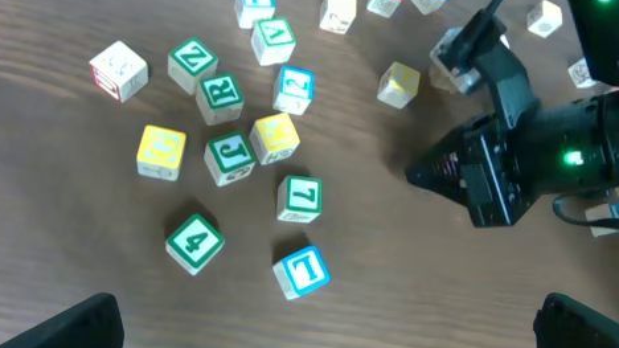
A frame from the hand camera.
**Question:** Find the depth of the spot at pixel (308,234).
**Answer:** about 37.0 cm

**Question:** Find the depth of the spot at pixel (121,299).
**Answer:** about 31.2 cm

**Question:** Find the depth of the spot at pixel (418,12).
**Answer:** about 50.7 cm

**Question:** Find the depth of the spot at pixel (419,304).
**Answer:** about 37.8 cm

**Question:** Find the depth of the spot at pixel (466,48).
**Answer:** about 26.8 cm

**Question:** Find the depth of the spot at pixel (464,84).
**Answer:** about 28.8 cm

